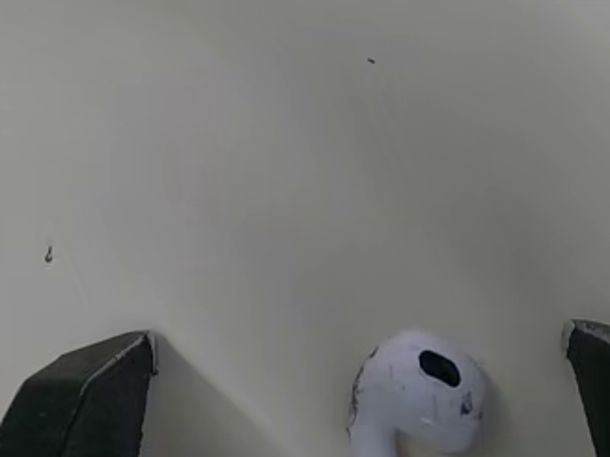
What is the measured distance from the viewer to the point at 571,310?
103mm

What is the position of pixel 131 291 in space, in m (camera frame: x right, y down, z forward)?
(-0.025, 0.009, 0.104)

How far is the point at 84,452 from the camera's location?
71 millimetres

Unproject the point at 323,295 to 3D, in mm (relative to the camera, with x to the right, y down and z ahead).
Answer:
(3, 10, 103)

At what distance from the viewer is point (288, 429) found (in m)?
0.10

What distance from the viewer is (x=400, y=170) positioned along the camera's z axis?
4.23 inches

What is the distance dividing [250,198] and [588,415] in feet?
0.18

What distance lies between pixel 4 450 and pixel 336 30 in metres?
0.08

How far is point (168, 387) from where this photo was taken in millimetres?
101

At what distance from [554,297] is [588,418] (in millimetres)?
19

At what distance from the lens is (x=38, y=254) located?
105mm

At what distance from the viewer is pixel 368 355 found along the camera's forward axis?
0.10 meters

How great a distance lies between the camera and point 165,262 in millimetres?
104

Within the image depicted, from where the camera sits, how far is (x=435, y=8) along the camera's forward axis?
0.11 meters

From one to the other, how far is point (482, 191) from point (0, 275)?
71 mm

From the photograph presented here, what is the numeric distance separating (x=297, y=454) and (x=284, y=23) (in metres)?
0.06

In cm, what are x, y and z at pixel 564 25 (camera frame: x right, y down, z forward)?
(4.0, -3.1, 11.4)
